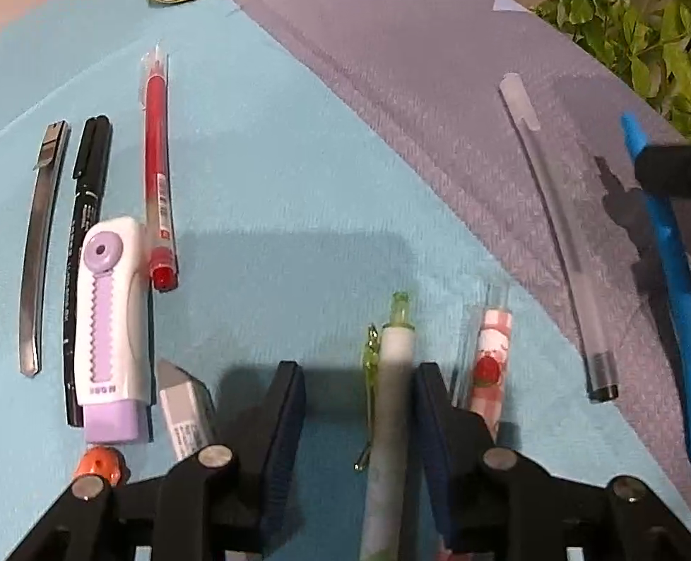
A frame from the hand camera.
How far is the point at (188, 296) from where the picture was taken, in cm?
It's roughly 14.0cm from the lens.
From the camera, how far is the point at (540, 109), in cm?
Approximately 17.6cm.
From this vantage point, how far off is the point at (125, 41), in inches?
The camera is 8.3in from the point at (125, 41).
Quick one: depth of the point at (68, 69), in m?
Roughly 0.202m from the viewpoint.
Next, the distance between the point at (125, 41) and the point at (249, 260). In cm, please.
~18.3cm
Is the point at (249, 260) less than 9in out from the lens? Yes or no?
yes
